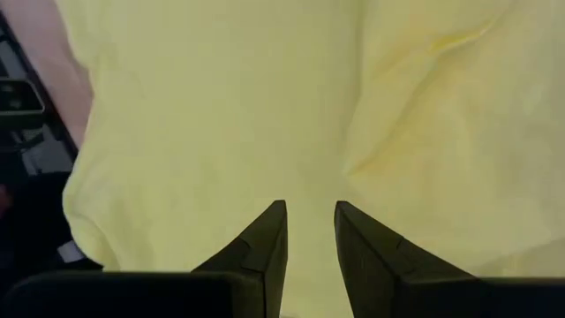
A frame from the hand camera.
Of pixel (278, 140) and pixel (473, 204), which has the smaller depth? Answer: pixel (473, 204)
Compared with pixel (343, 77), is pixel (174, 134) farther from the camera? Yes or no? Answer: yes
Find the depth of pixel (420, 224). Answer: 6.4 inches
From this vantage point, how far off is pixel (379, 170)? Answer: 6.6 inches
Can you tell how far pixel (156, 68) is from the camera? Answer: 9.2 inches
